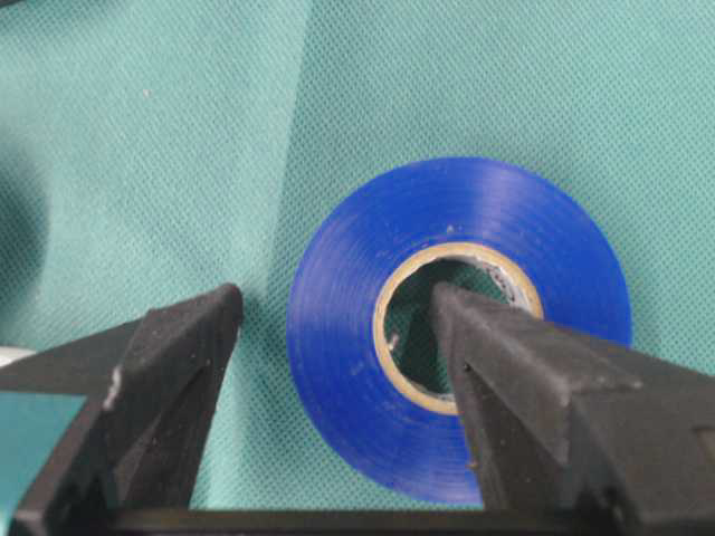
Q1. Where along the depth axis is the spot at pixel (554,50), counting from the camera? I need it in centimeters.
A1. 17.8 centimeters

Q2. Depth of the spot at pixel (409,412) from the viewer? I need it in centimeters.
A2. 15.6 centimeters

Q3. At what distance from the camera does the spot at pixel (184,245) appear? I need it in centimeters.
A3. 17.7 centimeters

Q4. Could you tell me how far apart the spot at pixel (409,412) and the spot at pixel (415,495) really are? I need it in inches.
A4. 0.7 inches

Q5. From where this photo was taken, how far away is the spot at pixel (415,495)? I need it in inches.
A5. 6.1 inches

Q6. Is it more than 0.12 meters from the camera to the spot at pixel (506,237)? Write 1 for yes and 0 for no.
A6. 1

